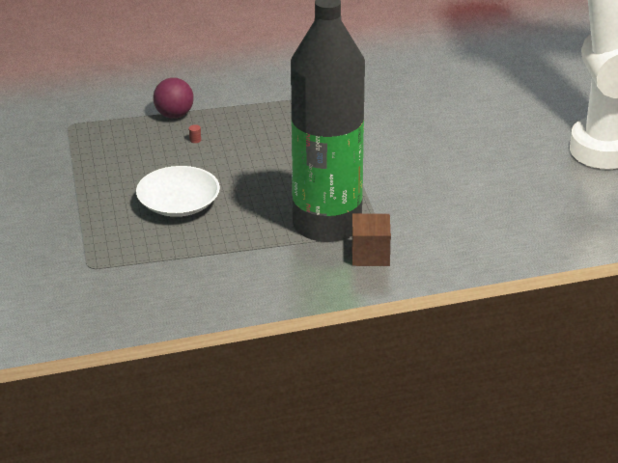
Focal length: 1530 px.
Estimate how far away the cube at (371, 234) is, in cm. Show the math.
Real size ≈ 6.3 cm
Edge pixels: (371, 214), (371, 265)
Apparent size = 265 - 214 = 51 px
Depth = focal length · real size / apparent size = 1530 · 6.3 / 51 = 189.0 cm
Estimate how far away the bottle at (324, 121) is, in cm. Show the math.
Real size ≈ 8.5 cm
Edge pixels: (292, 121), (363, 121)
Apparent size = 363 - 292 = 71 px
Depth = focal length · real size / apparent size = 1530 · 8.5 / 71 = 183.2 cm
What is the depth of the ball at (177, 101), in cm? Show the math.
Real size ≈ 5.6 cm
Edge pixels: (159, 83), (188, 112)
Apparent size = √((188 - 159)² + (112 - 83)²) = 41 px
Depth = focal length · real size / apparent size = 1530 · 5.6 / 41 = 209.0 cm
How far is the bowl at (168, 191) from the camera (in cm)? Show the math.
Real size ≈ 10.5 cm
Edge pixels: (136, 191), (218, 191)
Apparent size = 218 - 136 = 82 px
Depth = focal length · real size / apparent size = 1530 · 10.5 / 82 = 195.9 cm
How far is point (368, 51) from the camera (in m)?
2.302
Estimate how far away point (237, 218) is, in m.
1.952
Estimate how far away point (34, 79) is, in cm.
224.0
